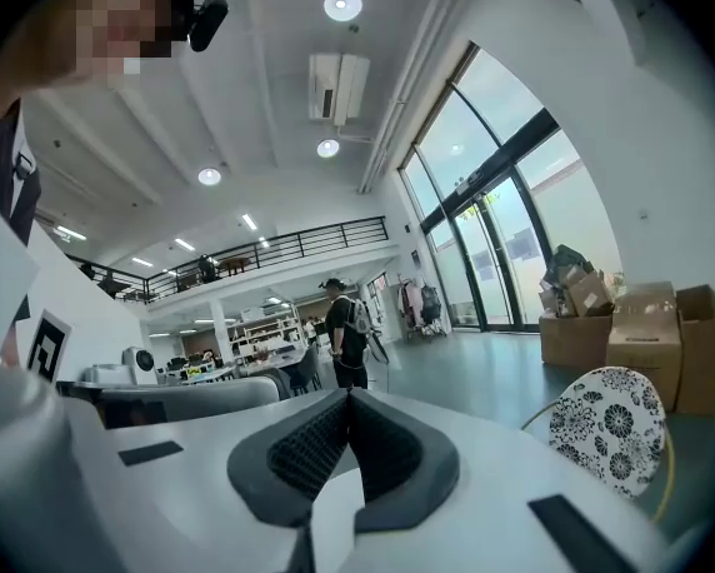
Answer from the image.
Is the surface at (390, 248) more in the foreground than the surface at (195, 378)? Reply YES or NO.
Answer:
NO
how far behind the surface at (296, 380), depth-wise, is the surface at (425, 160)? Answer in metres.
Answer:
2.2
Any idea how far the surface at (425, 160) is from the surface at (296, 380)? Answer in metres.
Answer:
6.2
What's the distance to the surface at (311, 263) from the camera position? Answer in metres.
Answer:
6.2
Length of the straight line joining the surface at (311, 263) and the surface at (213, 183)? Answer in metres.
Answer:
4.0
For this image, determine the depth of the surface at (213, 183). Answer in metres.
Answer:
4.4
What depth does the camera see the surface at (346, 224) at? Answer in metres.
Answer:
6.9
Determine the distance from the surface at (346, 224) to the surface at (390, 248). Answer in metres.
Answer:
1.8
